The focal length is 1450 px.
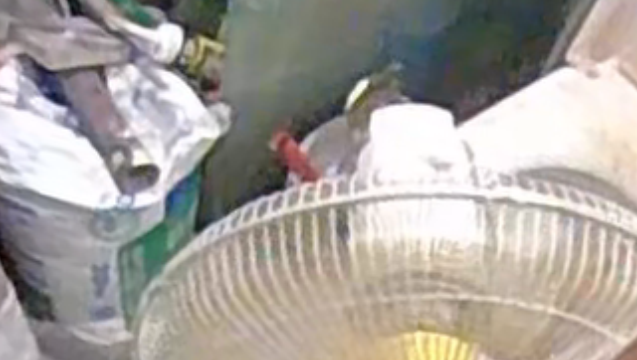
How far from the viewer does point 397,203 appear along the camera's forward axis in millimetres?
986

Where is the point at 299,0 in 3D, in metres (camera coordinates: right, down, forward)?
(-0.024, -0.224, 1.810)

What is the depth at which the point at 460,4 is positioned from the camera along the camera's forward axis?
1891 mm

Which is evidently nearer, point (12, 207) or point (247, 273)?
point (247, 273)

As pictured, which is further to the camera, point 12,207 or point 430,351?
point 12,207

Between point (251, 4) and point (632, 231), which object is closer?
point (632, 231)

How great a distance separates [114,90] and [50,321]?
313 millimetres

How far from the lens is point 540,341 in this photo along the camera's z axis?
1019 mm

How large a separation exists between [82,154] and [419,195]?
0.80m

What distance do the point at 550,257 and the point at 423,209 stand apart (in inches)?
3.57

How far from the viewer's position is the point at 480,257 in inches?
39.38

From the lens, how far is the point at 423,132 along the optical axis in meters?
1.23

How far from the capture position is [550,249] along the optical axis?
3.242ft

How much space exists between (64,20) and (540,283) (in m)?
0.94

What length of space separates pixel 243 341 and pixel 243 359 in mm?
16

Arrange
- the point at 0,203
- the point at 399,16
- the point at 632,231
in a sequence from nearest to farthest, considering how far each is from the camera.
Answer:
1. the point at 632,231
2. the point at 0,203
3. the point at 399,16

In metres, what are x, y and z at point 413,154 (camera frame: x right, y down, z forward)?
(0.077, -0.021, 1.204)

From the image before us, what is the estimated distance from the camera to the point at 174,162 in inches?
65.29

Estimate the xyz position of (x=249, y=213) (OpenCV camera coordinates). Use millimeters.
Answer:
(-47, 23, 989)

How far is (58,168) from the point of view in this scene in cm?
168.1

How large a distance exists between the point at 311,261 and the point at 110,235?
2.542ft

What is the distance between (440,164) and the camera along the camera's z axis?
1.19 metres

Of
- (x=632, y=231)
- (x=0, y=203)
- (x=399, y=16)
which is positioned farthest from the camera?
(x=399, y=16)
